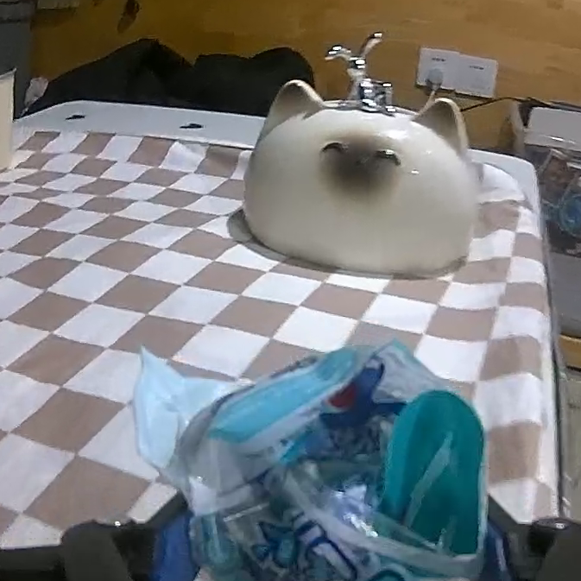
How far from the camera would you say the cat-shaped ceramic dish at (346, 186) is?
41.9 cm
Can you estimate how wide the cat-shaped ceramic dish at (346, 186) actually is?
11.1 cm
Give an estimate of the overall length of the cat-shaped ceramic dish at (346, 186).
16.7 cm
